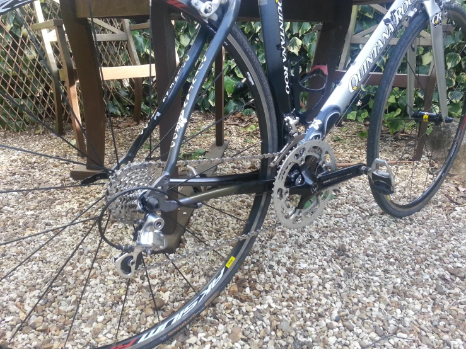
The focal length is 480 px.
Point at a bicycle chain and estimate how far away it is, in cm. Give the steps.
Position in the image: (148, 179)
Endpoints: (106, 198), (278, 152)
Size in pixels = sqrt((278 - 106)**2 + (198 - 152)**2) = 178 px
Real size ~ 32.2 cm
Distance from the camera = focal length * real size / size in pixels = 480 * 32.2 / 178 = 86.8 cm
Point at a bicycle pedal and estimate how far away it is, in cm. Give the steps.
Position in the image: (382, 177)
Endpoints: (375, 159), (388, 194)
Size in pixels = sqrt((388 - 375)**2 + (194 - 159)**2) = 37 px
Real size ~ 9.1 cm
Distance from the camera = focal length * real size / size in pixels = 480 * 9.1 / 37 = 118.1 cm
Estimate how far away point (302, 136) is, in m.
1.03
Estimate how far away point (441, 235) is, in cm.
135.0
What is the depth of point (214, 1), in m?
0.88
